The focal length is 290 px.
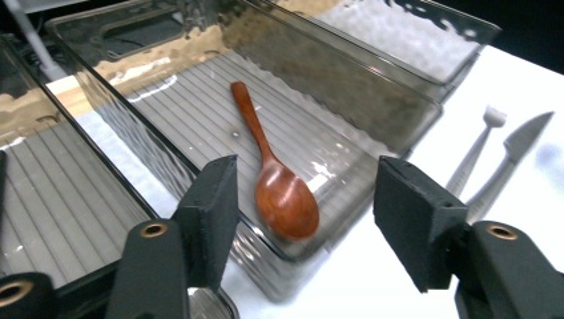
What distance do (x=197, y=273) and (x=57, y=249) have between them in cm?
16.8

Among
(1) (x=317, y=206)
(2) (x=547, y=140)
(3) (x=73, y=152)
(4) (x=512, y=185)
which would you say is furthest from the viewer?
(2) (x=547, y=140)

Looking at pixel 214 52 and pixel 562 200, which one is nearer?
pixel 562 200

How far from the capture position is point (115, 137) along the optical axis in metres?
0.247

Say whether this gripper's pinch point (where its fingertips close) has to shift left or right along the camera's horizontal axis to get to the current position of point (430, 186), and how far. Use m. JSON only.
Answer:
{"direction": "right", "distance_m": 0.030}

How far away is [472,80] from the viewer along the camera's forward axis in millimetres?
354

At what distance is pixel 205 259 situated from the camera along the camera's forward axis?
72 millimetres

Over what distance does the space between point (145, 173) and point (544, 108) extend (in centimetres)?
43.0

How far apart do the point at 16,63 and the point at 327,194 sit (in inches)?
10.10

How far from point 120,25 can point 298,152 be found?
0.196 m

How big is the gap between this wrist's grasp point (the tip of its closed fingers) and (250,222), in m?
0.032

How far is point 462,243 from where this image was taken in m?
0.068

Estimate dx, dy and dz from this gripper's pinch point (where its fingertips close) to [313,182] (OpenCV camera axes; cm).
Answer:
(1.6, 1.3, 12.3)

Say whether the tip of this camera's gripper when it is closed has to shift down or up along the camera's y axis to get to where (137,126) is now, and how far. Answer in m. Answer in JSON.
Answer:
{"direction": "up", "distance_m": 0.027}

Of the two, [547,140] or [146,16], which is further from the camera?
[547,140]

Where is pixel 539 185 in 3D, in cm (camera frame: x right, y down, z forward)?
(23.3, 2.4, 25.7)

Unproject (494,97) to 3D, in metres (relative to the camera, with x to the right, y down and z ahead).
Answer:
(0.250, -0.072, 0.334)

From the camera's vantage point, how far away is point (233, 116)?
277 mm

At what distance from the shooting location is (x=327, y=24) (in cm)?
40.9

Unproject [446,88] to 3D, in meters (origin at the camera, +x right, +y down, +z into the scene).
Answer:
(0.123, -0.052, 0.212)

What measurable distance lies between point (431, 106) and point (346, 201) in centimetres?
9.3

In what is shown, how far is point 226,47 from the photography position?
343 mm

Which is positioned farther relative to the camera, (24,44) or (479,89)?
(24,44)

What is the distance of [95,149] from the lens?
14.7cm

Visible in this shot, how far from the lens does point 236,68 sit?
328mm

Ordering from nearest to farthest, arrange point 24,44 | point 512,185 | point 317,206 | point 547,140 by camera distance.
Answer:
1. point 317,206
2. point 512,185
3. point 547,140
4. point 24,44

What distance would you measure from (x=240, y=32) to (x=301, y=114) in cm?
11.5
